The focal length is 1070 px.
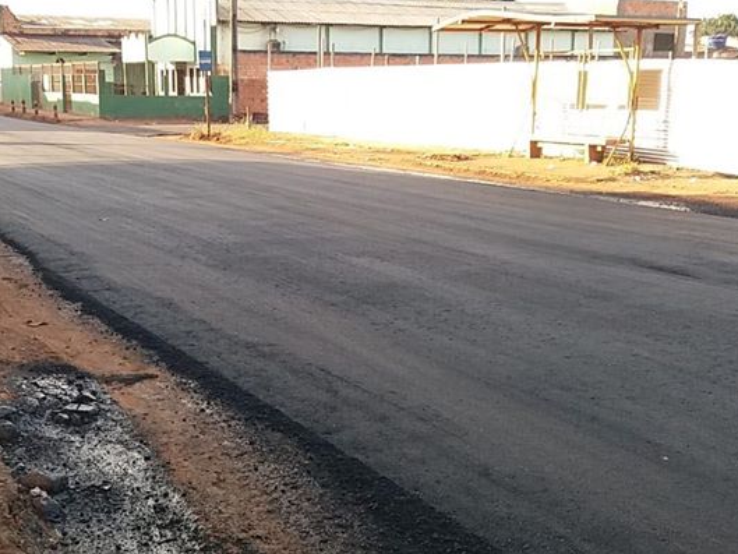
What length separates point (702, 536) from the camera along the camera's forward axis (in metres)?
4.44

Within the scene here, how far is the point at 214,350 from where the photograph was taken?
7.46 m

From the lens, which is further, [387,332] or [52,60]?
[52,60]

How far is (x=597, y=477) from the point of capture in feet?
16.7

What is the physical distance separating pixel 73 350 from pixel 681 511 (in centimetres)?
456

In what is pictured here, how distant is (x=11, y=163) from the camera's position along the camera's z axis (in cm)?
2392

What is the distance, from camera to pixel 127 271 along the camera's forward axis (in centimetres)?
1055

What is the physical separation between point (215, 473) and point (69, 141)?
101 feet

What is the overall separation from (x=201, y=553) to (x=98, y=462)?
1312 millimetres

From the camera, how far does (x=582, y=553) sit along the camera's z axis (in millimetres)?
4259

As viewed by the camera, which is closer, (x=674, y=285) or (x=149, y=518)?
(x=149, y=518)

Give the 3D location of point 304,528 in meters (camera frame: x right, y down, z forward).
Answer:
(-0.27, 1.07, 4.53)

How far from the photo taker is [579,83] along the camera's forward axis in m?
27.8

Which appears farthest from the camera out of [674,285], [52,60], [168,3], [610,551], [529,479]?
[52,60]

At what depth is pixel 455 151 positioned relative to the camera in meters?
31.9

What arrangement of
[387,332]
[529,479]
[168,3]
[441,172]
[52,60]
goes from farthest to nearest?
[52,60] → [168,3] → [441,172] → [387,332] → [529,479]

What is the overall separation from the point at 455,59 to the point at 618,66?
132ft

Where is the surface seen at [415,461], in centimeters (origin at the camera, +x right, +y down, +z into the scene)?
(23, 91, 529)

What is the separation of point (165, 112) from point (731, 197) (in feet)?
135

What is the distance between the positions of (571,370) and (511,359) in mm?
447

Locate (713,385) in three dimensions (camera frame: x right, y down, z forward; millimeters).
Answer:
(2128, 674, 6664)

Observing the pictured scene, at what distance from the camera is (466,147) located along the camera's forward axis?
3280 centimetres

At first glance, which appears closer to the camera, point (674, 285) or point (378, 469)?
point (378, 469)
